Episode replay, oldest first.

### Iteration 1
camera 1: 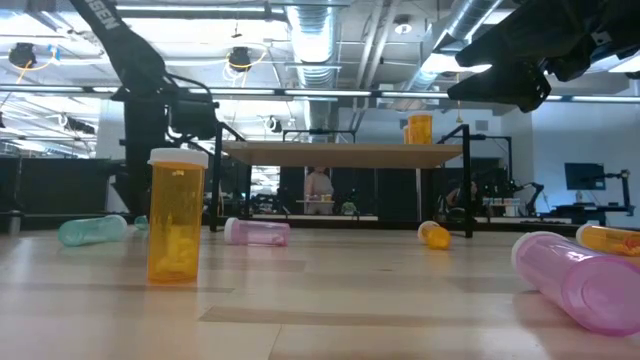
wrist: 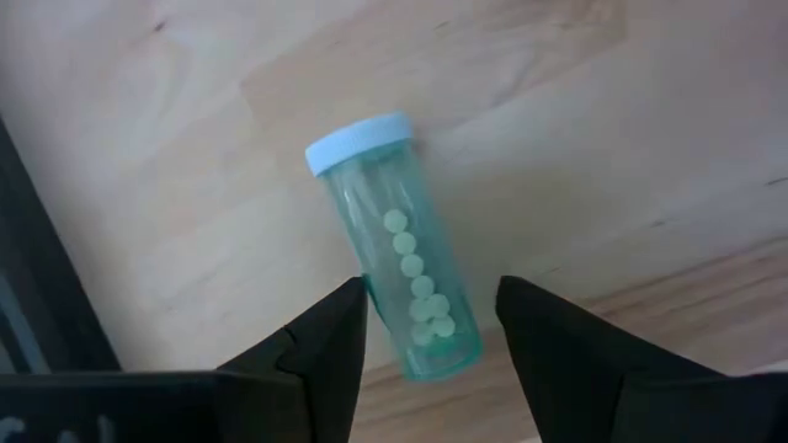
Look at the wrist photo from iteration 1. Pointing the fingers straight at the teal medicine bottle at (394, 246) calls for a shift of 0.011 m to the left and 0.016 m up.

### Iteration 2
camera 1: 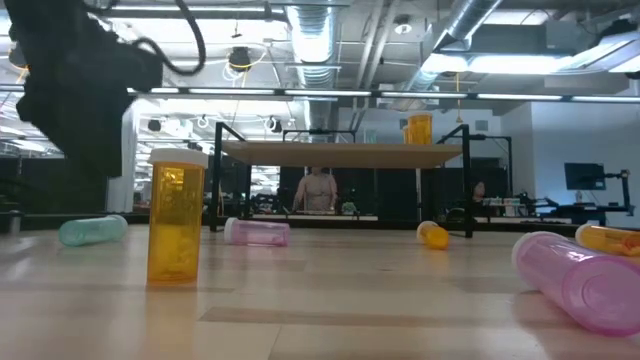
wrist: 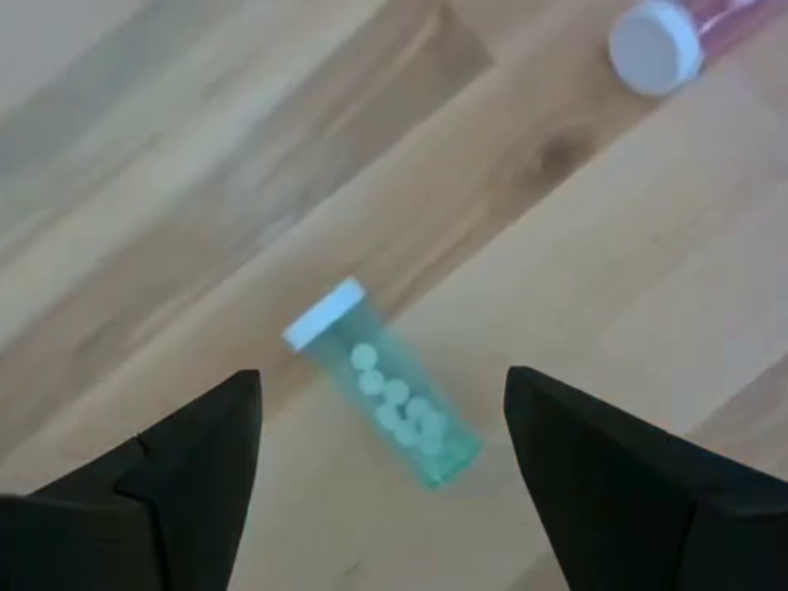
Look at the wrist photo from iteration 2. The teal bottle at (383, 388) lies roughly 0.063 m from the fingertips.
